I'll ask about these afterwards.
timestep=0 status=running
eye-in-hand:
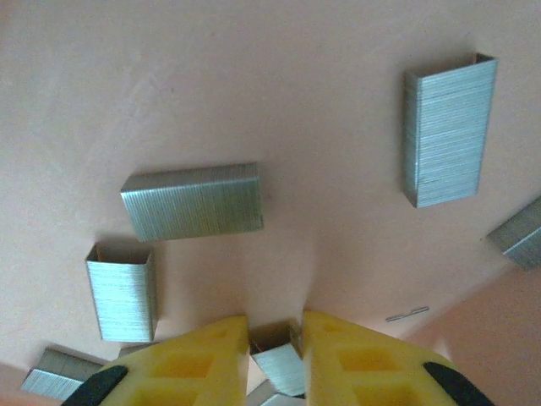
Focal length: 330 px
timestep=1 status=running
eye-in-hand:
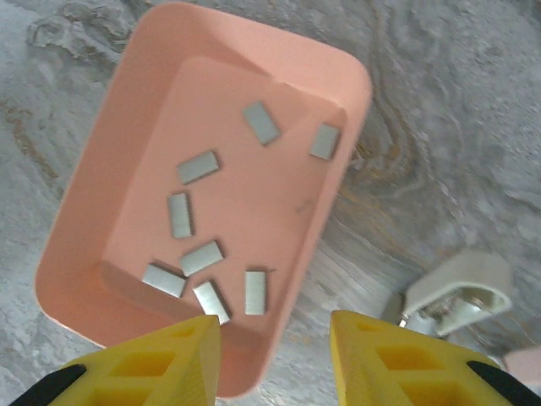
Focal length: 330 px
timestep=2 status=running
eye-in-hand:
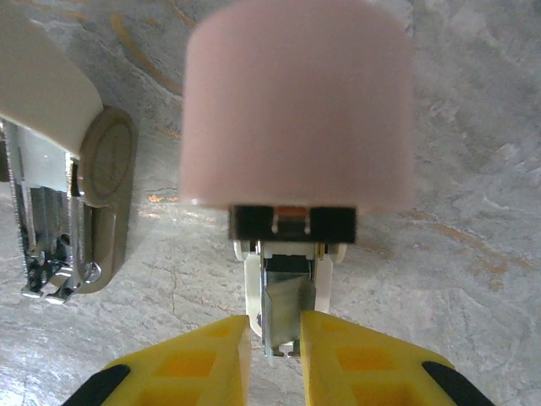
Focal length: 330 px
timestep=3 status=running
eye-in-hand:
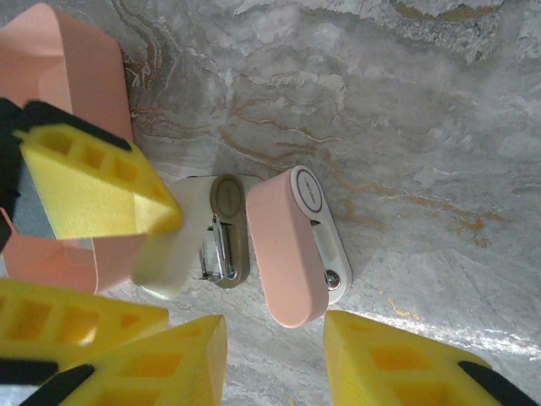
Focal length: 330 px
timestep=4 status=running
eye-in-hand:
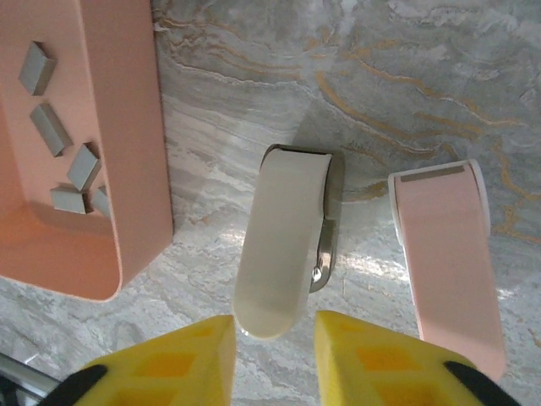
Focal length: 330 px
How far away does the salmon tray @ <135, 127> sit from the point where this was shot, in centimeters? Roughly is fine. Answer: 14
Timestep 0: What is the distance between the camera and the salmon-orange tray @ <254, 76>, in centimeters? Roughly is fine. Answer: 5
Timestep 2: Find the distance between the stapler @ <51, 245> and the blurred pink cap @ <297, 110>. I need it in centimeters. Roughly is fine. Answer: 8
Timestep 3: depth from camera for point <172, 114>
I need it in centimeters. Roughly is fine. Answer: 21
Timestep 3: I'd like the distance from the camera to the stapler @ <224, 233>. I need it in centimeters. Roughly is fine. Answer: 18
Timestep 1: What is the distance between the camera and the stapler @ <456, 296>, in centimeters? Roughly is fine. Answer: 14
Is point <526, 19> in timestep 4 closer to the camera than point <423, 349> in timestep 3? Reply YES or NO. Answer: NO.
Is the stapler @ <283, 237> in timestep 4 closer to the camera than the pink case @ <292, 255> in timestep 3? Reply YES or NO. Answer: YES.
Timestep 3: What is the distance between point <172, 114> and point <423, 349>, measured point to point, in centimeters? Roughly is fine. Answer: 19
